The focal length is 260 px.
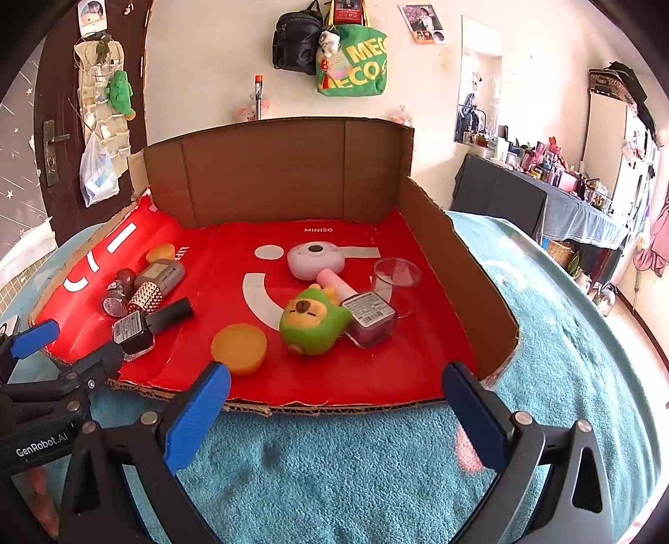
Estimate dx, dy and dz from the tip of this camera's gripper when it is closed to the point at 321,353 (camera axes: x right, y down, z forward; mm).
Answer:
(-10, 3, 31)

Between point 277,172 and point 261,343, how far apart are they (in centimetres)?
22.4

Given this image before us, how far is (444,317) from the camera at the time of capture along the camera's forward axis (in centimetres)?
18.0

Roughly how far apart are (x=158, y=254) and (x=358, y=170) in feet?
0.844

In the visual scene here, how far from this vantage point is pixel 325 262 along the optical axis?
0.224 meters

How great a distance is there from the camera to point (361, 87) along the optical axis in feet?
2.904

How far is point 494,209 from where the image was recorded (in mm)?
1041

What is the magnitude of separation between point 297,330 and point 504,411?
0.119 m

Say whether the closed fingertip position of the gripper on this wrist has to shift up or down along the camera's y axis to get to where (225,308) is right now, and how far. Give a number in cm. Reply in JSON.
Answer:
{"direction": "up", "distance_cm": 2.2}

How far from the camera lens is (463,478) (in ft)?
0.337

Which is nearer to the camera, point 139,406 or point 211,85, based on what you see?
point 139,406

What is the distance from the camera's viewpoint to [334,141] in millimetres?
266

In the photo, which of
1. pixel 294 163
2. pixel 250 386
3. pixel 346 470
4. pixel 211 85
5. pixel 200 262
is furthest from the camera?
pixel 211 85

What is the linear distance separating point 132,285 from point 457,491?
1.017ft

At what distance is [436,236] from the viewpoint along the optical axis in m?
0.200

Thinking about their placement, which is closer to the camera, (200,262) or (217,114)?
(200,262)

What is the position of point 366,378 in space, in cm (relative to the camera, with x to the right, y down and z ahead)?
(2.0, 5.6, 15.8)

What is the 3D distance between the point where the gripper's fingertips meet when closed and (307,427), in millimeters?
46

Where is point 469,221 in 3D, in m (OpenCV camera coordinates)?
(0.234, -0.121, 0.391)

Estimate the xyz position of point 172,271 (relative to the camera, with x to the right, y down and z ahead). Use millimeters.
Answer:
(-158, -19, 211)

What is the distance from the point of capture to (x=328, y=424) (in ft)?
0.444

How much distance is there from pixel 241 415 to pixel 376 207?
284mm

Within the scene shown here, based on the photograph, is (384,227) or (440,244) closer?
(440,244)

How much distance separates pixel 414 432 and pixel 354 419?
0.123ft

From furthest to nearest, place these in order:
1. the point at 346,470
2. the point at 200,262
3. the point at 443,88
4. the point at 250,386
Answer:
the point at 443,88 > the point at 200,262 > the point at 250,386 > the point at 346,470

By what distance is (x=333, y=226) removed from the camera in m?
0.323

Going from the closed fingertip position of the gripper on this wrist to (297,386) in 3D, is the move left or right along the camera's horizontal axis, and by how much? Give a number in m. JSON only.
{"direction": "left", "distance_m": 0.025}
